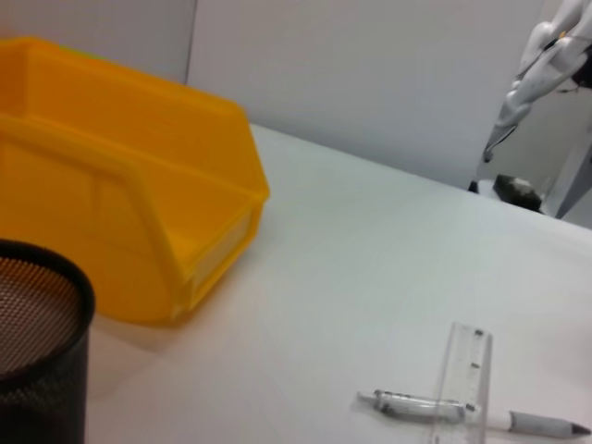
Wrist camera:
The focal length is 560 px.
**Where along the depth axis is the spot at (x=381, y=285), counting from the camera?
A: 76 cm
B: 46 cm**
B

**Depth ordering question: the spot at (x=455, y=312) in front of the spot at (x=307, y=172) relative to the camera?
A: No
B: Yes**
B

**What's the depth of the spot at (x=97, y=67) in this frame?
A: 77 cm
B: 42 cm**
B

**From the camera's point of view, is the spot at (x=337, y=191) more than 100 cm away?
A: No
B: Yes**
A

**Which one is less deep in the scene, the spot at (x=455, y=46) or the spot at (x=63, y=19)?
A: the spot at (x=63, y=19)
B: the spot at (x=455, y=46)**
A

